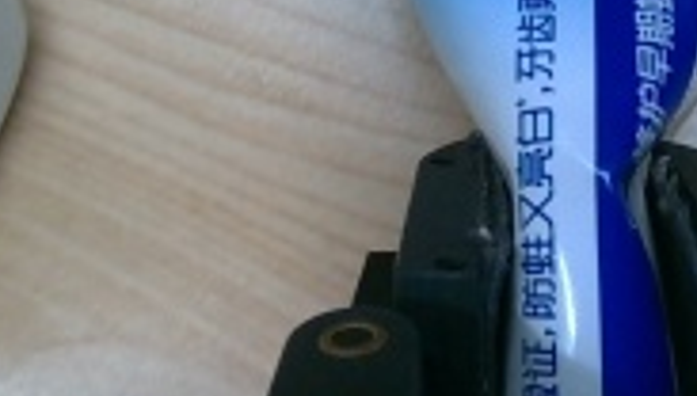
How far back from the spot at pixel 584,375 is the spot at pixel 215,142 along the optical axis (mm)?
About 51 mm.

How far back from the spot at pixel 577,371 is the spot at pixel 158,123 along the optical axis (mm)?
About 52 mm.

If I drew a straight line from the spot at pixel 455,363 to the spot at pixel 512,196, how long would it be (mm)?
About 18 mm.

